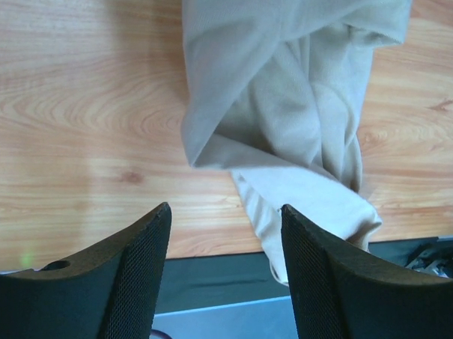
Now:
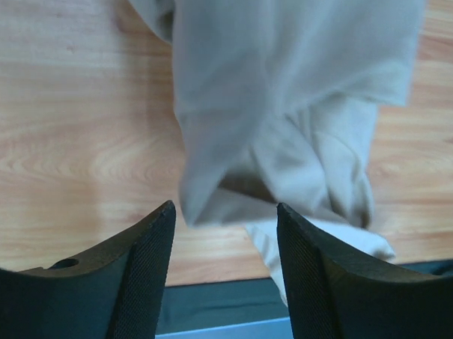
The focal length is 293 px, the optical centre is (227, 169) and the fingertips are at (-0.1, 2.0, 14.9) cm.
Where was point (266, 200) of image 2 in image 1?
[264, 151]
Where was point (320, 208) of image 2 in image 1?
[315, 165]
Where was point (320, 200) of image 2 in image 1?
[315, 155]
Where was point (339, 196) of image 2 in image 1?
[332, 155]
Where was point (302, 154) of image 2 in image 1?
[302, 97]
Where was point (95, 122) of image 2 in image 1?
[94, 61]
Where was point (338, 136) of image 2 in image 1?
[335, 88]
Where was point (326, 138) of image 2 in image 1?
[323, 89]
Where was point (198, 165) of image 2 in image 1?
[203, 99]
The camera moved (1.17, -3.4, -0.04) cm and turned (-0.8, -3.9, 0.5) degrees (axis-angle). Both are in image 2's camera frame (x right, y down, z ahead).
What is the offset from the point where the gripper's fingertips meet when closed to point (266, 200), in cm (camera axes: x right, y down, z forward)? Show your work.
Match in image 1: (264, 151)
Lens distortion: small
With the camera's turn undone = (264, 151) rotated by (0.8, 3.9, -0.5) degrees = (284, 146)
Shift in y = 146 - 200 = -54 px
Pixels from centre = 146 - 169 = -23 px
Depth = (focal length * move down - pixels from centre * move ahead) / shift = (293 * (-3.4) - (-23) * (-0.04)) / (-54) = (-996.2 - 0.92) / (-54) = -997.12 / (-54) = 18.5 cm
Right of the camera = (x - centre x) * depth / focal length = (266 - 227) * 18.5 / 293 = 2.5 cm
Down from the camera = (y - centre y) * depth / focal length = (200 - 169) * 18.5 / 293 = 2.0 cm
From the fingertips = (right, down, depth) - fingertips = (2.5, 2.0, 18.5) - (-0.1, 2.0, 14.9) = (2.6, 0.0, 3.6) cm
Would closing now pinch that exact spot? no
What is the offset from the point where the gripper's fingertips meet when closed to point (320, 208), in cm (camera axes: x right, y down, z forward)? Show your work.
Match in image 1: (315, 165)
Lens distortion: small
With the camera's turn undone = (315, 165) rotated by (0.8, 3.9, -0.5) degrees = (337, 160)
Shift in y = 160 - 208 = -48 px
Pixels from centre = 160 - 169 = -9 px
Depth = (focal length * move down - pixels from centre * move ahead) / shift = (293 * (-3.4) - (-9) * (-0.04)) / (-48) = (-996.2 - 0.36) / (-48) = -996.56 / (-48) = 20.8 cm
Right of the camera = (x - centre x) * depth / focal length = (320 - 227) * 20.8 / 293 = 6.6 cm
Down from the camera = (y - centre y) * depth / focal length = (208 - 169) * 20.8 / 293 = 2.8 cm
From the fingertips = (right, down, depth) - fingertips = (6.6, 2.8, 20.8) - (-0.1, 2.0, 14.9) = (6.7, 0.8, 5.9) cm
Would closing now pinch that exact spot? no
